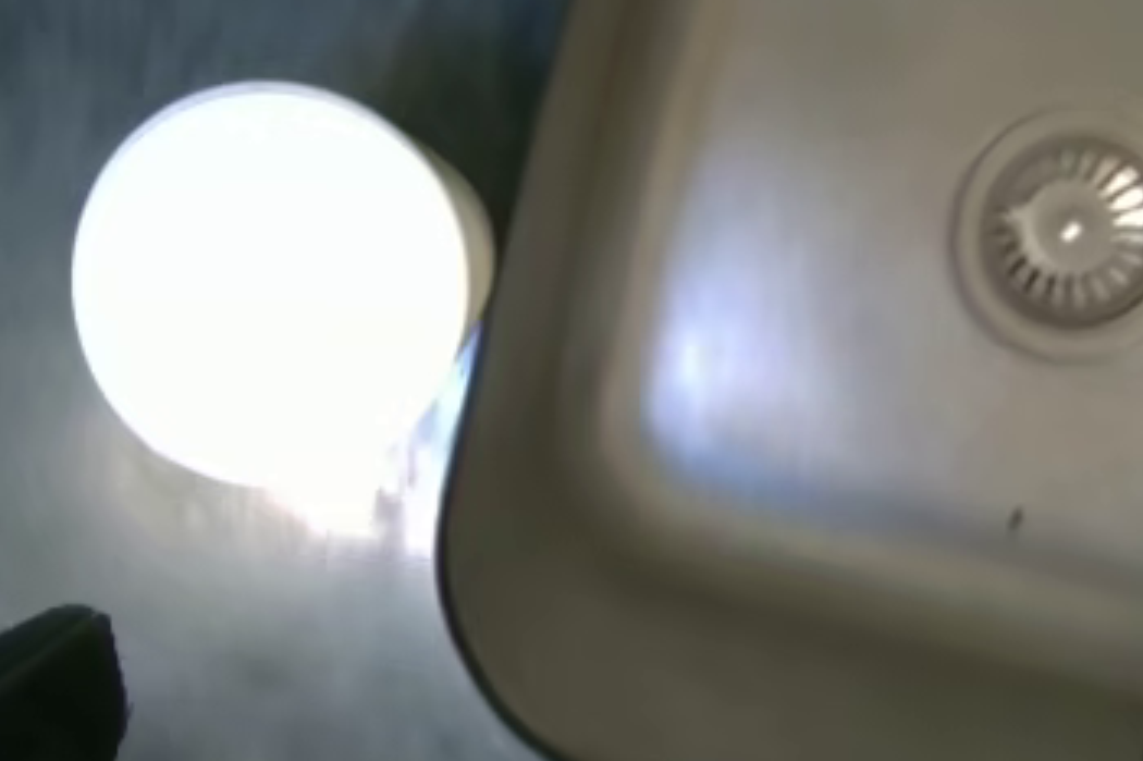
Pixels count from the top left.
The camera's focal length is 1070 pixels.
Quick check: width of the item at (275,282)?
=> 3.0 inches
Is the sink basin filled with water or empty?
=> Empty
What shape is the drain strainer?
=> Round
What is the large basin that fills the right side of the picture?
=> A sink
